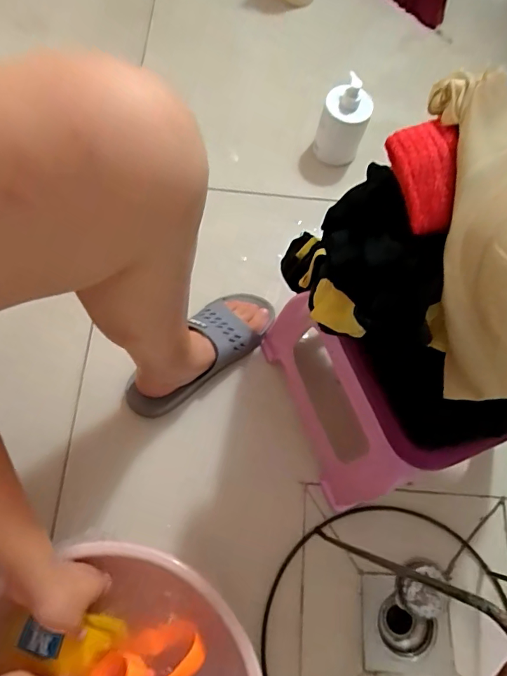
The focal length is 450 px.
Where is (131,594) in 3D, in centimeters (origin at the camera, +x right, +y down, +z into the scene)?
(-13.6, 28.5, 50.2)

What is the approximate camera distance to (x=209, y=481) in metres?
0.686

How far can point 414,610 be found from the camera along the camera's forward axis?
633mm

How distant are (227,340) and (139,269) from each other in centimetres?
33.4

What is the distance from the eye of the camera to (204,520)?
670mm

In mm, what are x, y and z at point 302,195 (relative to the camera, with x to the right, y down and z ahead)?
(90, -262, 830)

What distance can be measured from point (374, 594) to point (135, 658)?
336 mm

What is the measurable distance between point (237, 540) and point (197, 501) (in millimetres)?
81

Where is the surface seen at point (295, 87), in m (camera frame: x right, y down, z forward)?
(0.083, -0.499, 0.901)

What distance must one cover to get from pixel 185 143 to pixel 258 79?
859 millimetres

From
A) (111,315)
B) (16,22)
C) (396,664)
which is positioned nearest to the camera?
(111,315)

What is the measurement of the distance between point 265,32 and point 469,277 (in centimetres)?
86.6

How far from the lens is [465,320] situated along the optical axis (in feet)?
1.069

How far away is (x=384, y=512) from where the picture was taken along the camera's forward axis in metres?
0.673

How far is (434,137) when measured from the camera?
303 mm

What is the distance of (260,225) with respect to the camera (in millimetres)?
843

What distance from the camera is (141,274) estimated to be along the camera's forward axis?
355mm

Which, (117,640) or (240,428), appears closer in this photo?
(117,640)

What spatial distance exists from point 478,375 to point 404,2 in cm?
111.8

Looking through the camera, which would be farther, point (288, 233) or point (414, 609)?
point (288, 233)

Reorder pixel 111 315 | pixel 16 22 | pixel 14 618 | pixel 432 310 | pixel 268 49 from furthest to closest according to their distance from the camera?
pixel 16 22, pixel 268 49, pixel 14 618, pixel 111 315, pixel 432 310

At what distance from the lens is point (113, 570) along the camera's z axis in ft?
1.646

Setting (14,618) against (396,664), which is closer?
(14,618)
